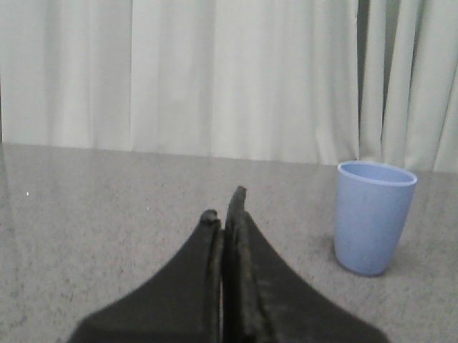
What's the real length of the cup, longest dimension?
approximately 125 millimetres

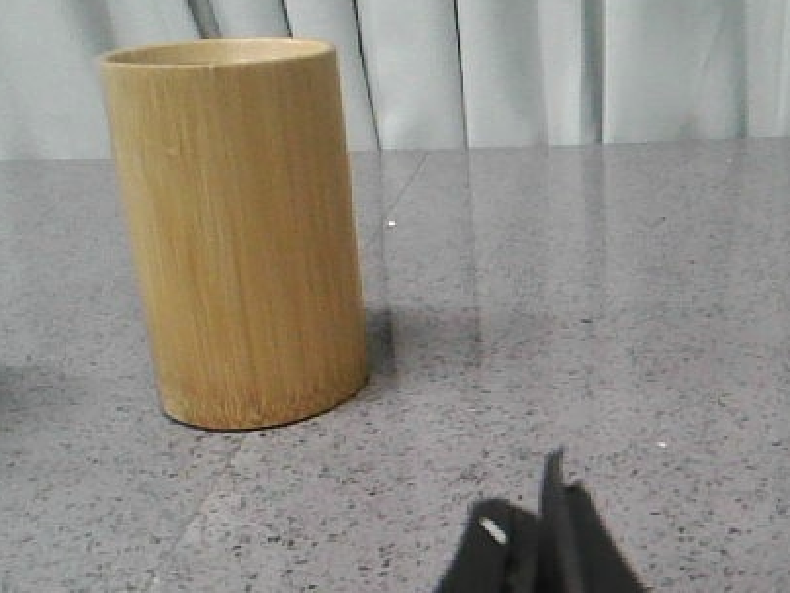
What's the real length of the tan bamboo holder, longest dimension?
approximately 152 millimetres

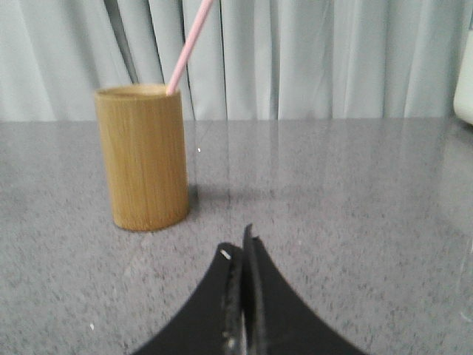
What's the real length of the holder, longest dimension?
approximately 152 millimetres

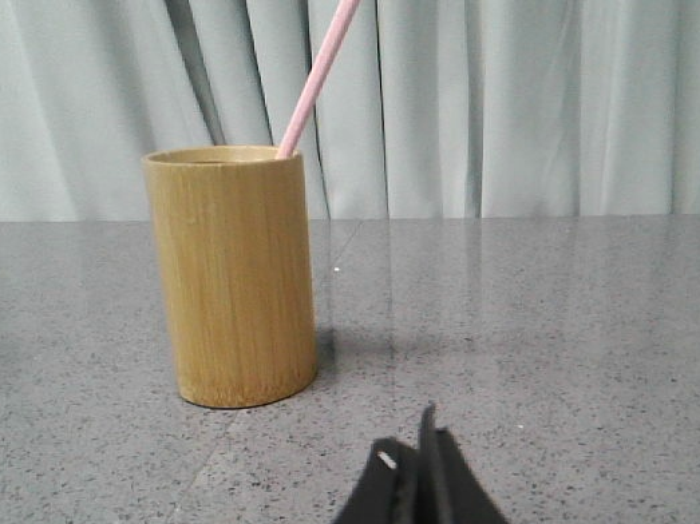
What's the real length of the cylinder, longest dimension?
approximately 151 millimetres

